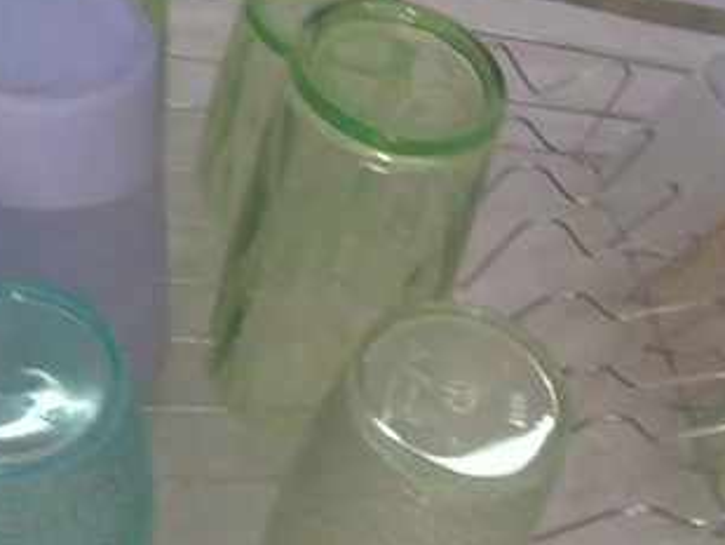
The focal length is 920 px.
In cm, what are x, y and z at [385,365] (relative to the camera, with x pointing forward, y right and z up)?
(22.3, 0.6, -2.3)

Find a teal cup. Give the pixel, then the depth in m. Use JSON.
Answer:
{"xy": [8, 463], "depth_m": 0.200}

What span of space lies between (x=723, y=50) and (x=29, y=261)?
1.816 ft

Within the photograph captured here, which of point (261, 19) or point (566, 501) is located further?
point (566, 501)

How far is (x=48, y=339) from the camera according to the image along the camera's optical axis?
0.221 meters

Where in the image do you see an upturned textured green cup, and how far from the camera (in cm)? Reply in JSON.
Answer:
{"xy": [418, 487], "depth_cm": 21.1}

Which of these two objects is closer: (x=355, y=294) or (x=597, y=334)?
(x=355, y=294)

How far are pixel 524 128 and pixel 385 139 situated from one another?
0.996 ft

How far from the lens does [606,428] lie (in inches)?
15.98

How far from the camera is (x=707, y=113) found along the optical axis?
1.338 ft

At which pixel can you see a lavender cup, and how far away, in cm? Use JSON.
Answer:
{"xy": [24, 123], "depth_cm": 22.6}

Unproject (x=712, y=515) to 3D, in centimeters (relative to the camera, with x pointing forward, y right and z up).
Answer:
(39.0, 15.6, -10.8)

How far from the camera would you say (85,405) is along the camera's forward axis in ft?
0.701

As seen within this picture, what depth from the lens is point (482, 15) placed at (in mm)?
596

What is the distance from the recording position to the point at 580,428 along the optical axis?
40.3 cm

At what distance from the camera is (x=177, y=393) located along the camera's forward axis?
362 mm

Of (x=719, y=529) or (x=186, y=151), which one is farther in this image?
(x=186, y=151)

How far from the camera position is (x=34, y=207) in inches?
9.45

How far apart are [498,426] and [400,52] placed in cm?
10.9

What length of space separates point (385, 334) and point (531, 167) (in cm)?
30.1
